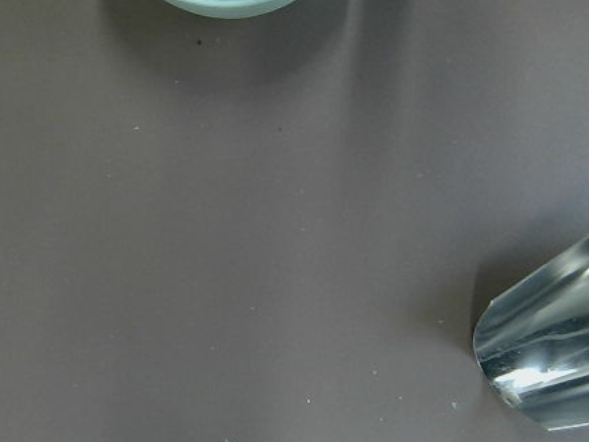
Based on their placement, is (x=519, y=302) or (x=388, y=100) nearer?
(x=519, y=302)

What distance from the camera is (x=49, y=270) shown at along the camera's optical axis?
13.03 inches

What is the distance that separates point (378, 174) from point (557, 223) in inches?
3.82

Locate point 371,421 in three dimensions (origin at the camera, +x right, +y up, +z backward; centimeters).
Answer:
(4.0, -10.5, -32.6)

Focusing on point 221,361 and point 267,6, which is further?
point 221,361

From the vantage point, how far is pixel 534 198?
0.336 m

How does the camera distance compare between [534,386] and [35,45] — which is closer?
[534,386]

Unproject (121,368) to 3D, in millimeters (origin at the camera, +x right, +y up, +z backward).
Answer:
(-92, -79, -327)

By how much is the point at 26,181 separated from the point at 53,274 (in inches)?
2.10

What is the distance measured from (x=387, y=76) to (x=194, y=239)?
0.446 ft

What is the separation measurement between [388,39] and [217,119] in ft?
0.335

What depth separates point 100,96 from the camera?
339mm

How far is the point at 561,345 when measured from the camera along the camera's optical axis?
317 mm

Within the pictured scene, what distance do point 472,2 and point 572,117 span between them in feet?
0.268

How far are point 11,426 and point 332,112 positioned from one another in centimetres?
24.1

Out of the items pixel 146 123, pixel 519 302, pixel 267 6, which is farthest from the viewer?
pixel 146 123

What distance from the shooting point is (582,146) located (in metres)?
0.339

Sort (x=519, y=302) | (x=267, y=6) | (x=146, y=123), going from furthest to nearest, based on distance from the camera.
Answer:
(x=146, y=123), (x=519, y=302), (x=267, y=6)

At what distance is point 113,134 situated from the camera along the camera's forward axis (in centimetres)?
33.8

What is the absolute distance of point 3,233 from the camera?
0.333 meters

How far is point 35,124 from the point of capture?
33.8cm

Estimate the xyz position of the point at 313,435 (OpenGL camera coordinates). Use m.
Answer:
(0.010, -0.113, -0.325)

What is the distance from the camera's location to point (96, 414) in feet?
1.065
